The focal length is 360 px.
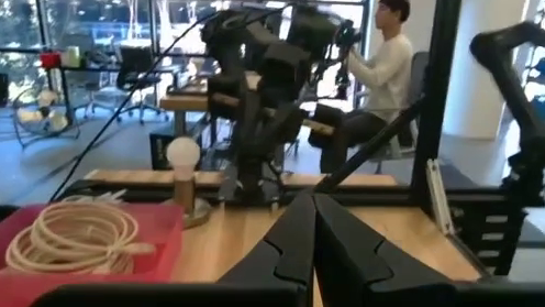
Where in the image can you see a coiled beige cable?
(81, 238)

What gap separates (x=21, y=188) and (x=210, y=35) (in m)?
2.811

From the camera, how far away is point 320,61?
53.1 cm

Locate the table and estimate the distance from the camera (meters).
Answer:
(367, 240), 0.074 meters

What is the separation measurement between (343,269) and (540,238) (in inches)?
113.62

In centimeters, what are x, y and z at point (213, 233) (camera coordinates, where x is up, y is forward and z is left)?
(-14.3, 64.1, 10.5)

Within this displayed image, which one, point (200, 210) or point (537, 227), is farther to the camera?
point (537, 227)

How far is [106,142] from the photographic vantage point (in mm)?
3793

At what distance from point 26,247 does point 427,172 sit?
2.285ft

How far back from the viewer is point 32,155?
11.432ft

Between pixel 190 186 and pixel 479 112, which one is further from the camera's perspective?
pixel 479 112

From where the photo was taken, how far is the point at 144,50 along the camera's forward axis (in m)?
3.734

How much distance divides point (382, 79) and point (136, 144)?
2618mm

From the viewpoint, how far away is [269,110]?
0.469m

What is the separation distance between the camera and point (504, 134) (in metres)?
3.970

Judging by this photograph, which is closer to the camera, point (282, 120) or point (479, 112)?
point (282, 120)

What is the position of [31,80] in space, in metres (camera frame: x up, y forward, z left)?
(0.883, 4.359, 2.932)

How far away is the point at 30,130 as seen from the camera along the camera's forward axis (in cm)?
392.4

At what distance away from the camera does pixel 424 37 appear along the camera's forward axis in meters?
3.797
